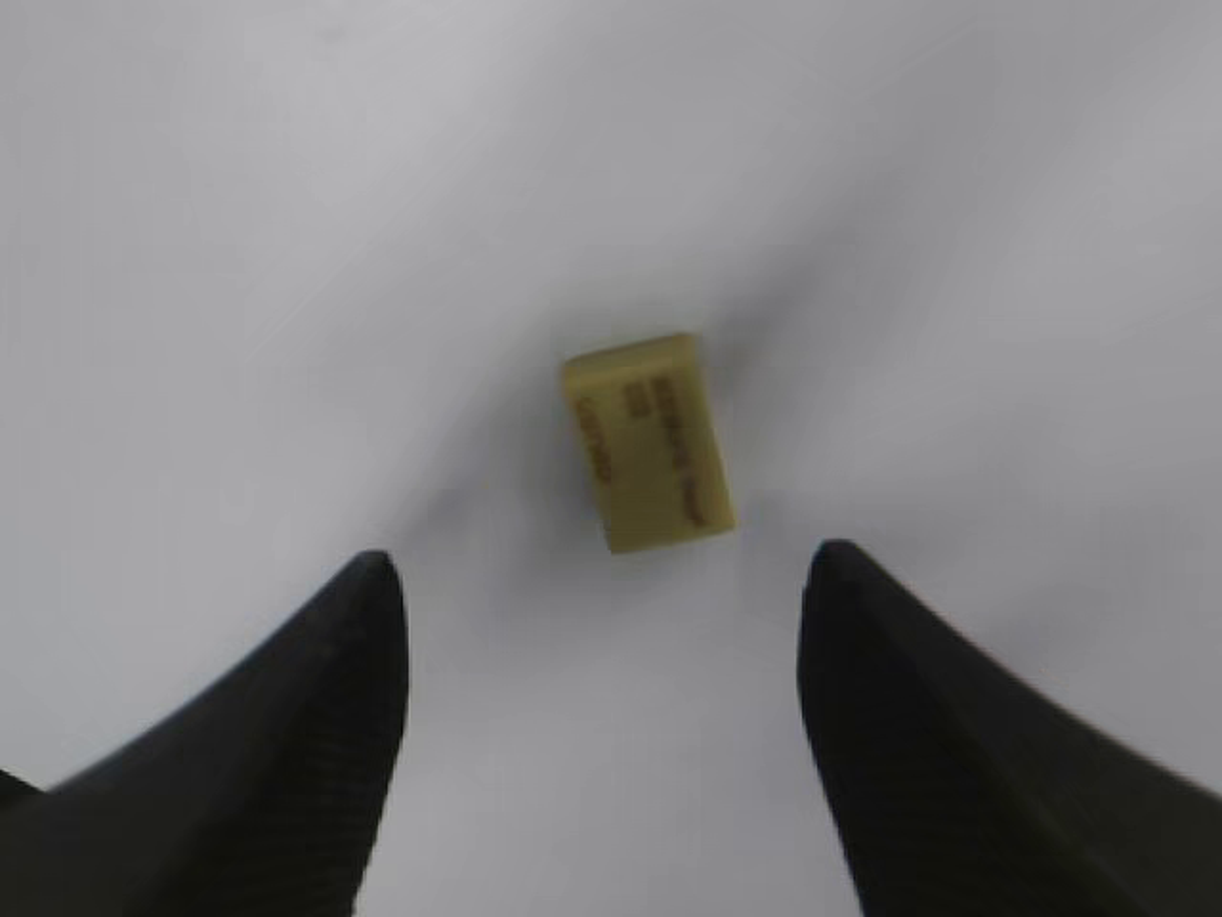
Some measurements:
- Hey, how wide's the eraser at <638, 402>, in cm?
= 1.9
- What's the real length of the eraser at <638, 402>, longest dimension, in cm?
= 3.2
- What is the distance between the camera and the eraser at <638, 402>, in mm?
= 137
